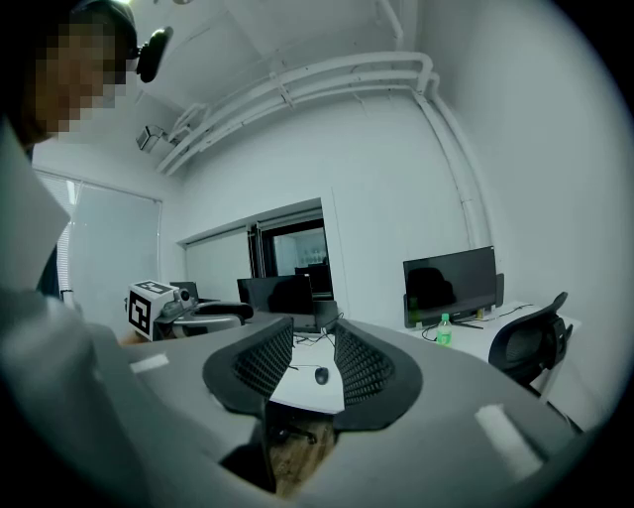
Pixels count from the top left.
From the camera's point of view, how much farther is the mouse near [320, 375] than the point at [267, 379]? I need it in centimetres. 47.3 centimetres.
Is the point at [254, 160] at less than 80 centimetres from the camera? No.
how much farther is the point at [195, 242] compared to the point at [344, 248]
I need it in centimetres. 67.1 centimetres.
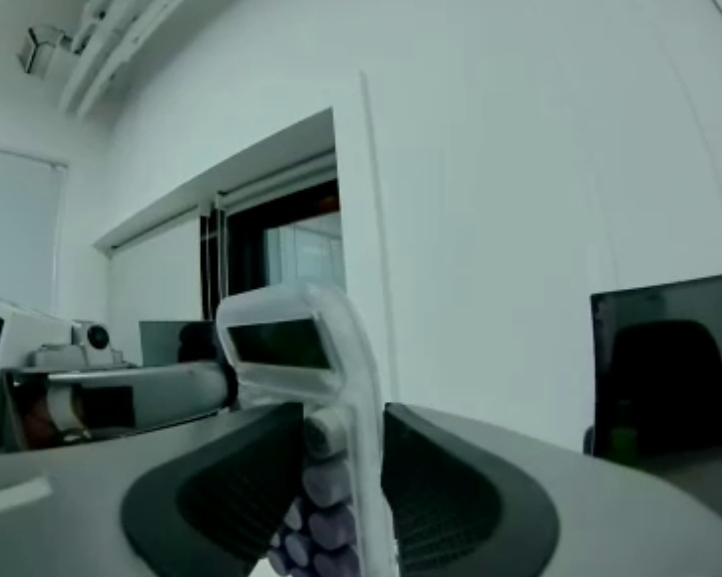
Is the calculator near [306, 383] at less than 20 centimetres from the camera? Yes.
how much farther is the point at [131, 131] compared to the point at [439, 395]
I need it in centimetres. 91.3 centimetres.
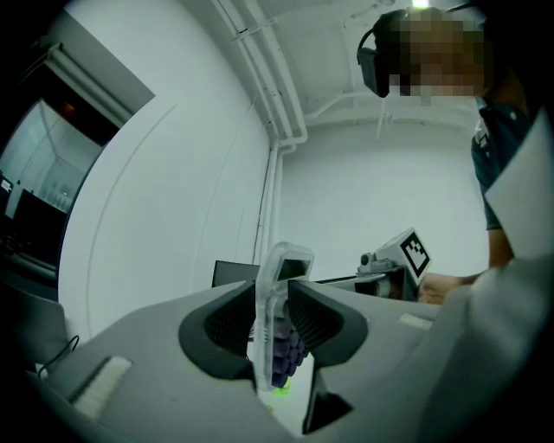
Is the point at [273, 207] at less than 210 centimetres from the camera? Yes.
